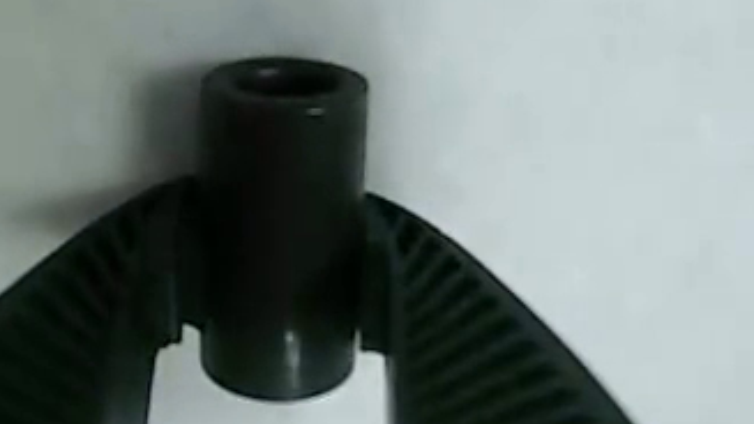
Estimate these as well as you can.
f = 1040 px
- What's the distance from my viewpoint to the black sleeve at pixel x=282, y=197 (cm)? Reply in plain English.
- Measured from the camera, the black sleeve at pixel x=282, y=197 is 12 centimetres away.
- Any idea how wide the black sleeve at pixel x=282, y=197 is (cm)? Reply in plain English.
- The span of the black sleeve at pixel x=282, y=197 from edge to edge is 2 centimetres.
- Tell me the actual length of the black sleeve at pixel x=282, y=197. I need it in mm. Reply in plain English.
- The estimate for the length of the black sleeve at pixel x=282, y=197 is 41 millimetres.
